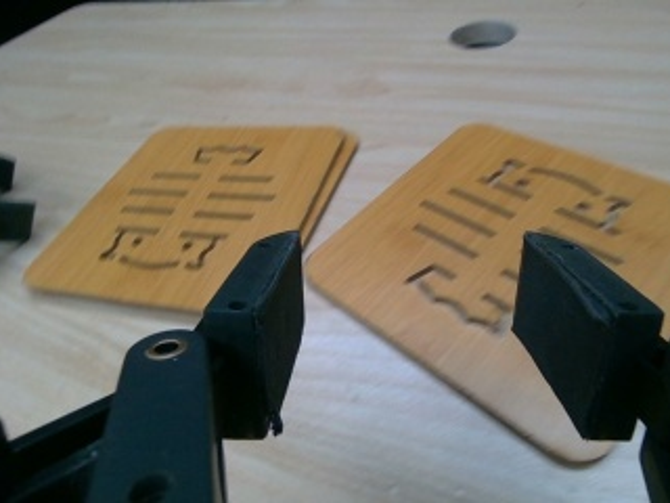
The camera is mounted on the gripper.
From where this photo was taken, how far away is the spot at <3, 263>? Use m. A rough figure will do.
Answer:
0.27 m
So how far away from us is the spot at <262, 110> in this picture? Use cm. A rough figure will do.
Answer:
33 cm
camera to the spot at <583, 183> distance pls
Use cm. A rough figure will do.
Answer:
21 cm
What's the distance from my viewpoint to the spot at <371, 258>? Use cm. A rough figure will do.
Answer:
21 cm
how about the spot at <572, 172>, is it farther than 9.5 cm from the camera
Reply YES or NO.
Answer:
YES
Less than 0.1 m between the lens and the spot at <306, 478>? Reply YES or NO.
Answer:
NO
